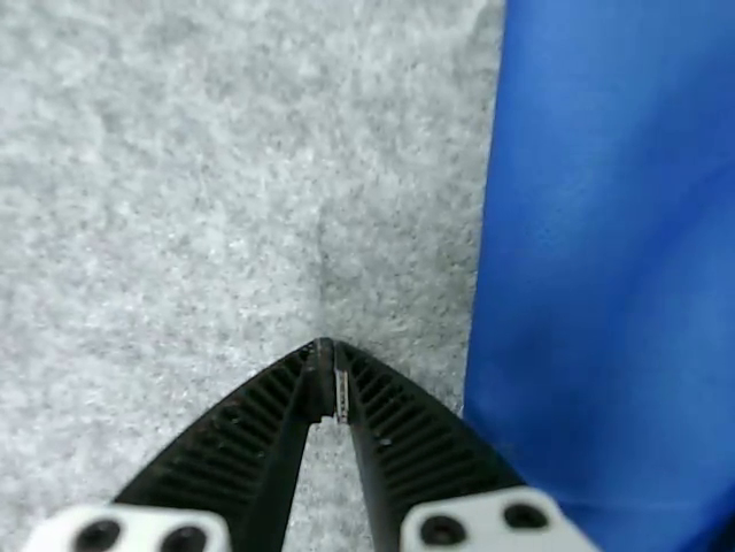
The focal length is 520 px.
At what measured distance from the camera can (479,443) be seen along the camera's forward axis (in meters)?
0.09

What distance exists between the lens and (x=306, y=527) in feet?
0.48

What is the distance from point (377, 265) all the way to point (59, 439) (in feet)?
0.31

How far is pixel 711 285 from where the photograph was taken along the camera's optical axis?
4.74 inches

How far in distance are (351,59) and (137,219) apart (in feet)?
0.20

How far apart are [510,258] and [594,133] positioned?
3.2 cm

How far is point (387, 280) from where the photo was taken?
0.13 meters

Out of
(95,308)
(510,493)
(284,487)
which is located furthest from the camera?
(95,308)

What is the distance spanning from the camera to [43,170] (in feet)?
0.38

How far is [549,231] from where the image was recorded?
11.9 cm

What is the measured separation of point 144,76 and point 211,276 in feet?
0.15

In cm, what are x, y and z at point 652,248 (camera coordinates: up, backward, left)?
(0.5, -11.9, -6.8)

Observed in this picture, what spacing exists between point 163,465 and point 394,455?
3.9 cm

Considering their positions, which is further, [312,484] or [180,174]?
[312,484]

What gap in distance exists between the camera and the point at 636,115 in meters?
0.11

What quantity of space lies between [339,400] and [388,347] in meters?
0.02

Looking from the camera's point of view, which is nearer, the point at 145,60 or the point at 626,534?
the point at 145,60

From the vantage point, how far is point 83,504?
14.2 cm

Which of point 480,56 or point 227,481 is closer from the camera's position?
point 227,481

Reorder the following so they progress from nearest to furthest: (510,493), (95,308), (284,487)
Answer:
(510,493) < (284,487) < (95,308)

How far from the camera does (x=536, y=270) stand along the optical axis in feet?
0.40

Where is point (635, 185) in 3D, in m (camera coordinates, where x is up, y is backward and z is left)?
(0.019, -0.115, -0.062)

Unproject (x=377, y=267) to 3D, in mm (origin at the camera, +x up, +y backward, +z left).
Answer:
(1, -127, -6)
